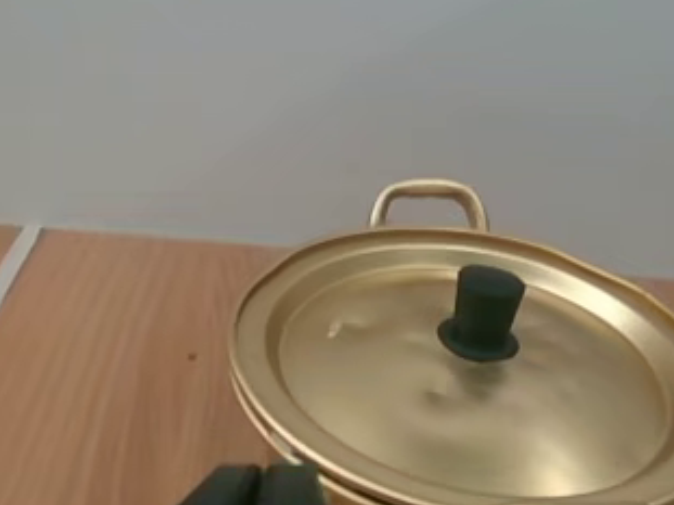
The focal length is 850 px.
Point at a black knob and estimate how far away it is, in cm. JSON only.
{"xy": [482, 311], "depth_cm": 27.3}
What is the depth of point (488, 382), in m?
0.267
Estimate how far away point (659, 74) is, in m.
0.446
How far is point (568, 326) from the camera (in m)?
0.310
